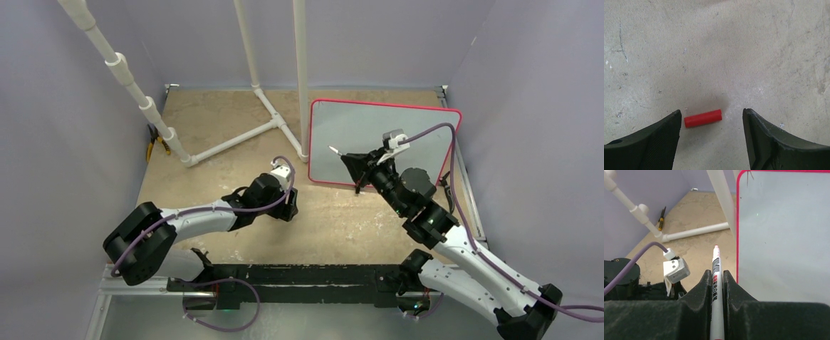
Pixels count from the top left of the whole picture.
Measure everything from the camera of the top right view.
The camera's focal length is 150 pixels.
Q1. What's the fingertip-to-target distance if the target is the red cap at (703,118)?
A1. 1.0 inches in a straight line.

